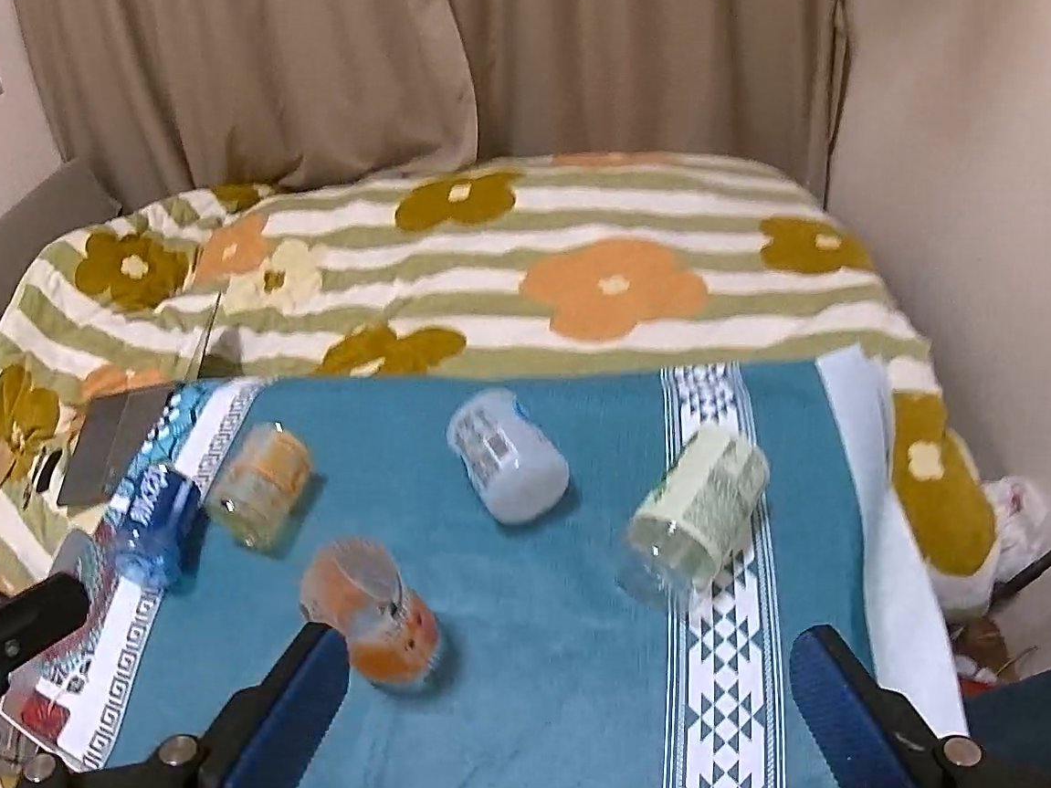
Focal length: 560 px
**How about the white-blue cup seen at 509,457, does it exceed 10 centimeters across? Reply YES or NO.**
NO.

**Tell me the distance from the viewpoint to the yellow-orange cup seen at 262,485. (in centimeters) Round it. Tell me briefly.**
Maybe 37 centimeters.

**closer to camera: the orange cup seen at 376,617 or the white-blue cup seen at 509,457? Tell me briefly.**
It's the orange cup.

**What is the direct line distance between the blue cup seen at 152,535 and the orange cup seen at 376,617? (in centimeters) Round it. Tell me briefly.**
Roughly 23 centimeters in a straight line.

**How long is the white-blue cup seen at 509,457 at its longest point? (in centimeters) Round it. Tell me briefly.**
Looks like 10 centimeters.

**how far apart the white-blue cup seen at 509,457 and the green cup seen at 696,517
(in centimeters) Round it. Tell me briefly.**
~12 centimeters

